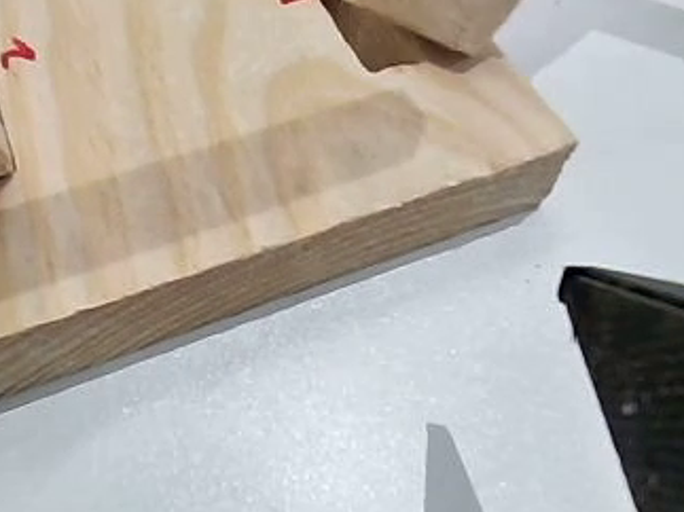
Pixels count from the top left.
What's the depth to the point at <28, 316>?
103 mm

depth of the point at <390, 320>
141 mm

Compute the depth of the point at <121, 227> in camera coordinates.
113 mm

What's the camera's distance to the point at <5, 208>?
111 mm

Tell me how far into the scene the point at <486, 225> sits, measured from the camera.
156 mm

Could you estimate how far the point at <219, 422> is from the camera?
124 mm

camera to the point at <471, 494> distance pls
126 mm

